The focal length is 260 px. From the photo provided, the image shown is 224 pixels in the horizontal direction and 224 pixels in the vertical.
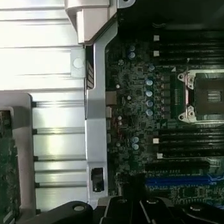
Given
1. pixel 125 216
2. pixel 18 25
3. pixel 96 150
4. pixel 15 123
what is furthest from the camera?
pixel 18 25

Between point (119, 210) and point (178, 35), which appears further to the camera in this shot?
point (178, 35)

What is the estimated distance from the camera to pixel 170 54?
0.35m

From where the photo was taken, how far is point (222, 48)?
1.138 ft

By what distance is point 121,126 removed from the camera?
0.35 meters

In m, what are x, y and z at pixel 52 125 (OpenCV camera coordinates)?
(-0.086, 0.020, 0.373)

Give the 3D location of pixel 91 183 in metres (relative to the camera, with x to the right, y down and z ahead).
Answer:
(-0.016, 0.058, 0.206)

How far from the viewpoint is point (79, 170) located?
0.37 meters

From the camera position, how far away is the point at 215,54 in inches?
13.68

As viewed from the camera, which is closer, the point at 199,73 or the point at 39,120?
the point at 199,73

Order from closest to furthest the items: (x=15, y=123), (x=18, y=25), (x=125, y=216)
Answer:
(x=125, y=216) → (x=15, y=123) → (x=18, y=25)

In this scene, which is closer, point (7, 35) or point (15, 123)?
point (15, 123)

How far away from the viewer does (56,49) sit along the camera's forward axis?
36.6 centimetres

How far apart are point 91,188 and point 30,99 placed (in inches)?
8.15

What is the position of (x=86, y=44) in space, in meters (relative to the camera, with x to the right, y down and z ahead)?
(-0.021, -0.057, 0.216)

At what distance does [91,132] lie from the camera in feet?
0.67

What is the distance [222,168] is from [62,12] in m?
0.32

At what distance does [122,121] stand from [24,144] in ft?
0.48

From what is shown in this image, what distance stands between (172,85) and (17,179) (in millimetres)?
249

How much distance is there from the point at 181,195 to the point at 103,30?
260 millimetres

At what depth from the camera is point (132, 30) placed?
1.111 ft

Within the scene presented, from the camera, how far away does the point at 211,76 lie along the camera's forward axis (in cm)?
35.0

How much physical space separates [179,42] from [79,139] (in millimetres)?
196
